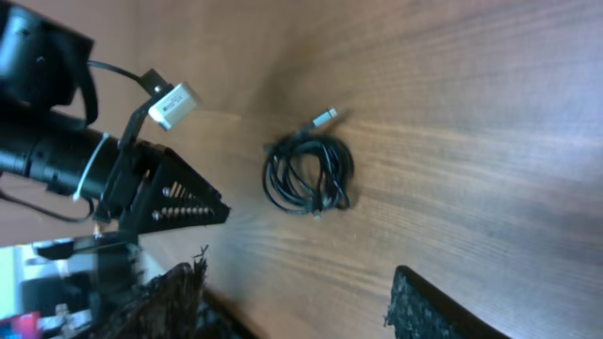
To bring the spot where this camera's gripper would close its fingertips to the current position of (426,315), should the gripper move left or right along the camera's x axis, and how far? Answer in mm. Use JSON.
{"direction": "right", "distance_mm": 30}

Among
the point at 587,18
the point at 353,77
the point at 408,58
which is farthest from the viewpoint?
the point at 353,77

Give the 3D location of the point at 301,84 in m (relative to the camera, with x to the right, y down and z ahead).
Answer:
(0.004, -0.112, 0.409)

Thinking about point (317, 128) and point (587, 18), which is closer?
point (587, 18)

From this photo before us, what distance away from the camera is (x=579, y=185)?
214 millimetres

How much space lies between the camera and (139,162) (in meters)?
0.251

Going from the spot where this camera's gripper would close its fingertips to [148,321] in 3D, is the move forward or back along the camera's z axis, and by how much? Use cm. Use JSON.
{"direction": "back", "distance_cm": 3.2}

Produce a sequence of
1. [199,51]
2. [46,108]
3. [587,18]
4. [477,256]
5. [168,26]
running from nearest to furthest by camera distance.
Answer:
[587,18], [46,108], [477,256], [199,51], [168,26]

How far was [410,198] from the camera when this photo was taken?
30.6 cm

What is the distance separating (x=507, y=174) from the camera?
9.65 inches

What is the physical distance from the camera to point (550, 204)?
0.743 ft

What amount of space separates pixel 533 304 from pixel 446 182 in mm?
114

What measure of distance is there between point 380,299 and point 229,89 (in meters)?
0.408

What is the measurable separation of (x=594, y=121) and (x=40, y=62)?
1.274 ft

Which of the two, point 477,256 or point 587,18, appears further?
point 477,256

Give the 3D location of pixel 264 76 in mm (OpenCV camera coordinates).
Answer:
(-53, -139, 466)

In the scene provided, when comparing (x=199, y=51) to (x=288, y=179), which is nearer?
(x=288, y=179)

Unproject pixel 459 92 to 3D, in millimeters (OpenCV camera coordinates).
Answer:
(142, -66, 269)

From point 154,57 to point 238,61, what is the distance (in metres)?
0.408

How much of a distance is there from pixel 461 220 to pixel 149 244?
86.4cm

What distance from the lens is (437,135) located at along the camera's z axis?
284 millimetres

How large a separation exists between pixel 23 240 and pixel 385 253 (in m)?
0.910

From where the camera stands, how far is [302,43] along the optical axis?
40.4 cm

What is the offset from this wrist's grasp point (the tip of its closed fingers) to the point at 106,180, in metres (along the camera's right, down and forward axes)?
(-0.156, -0.025, 0.152)

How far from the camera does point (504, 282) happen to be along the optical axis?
0.250 meters

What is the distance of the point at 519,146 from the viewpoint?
9.39 inches

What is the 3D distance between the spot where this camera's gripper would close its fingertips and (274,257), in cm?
38.9
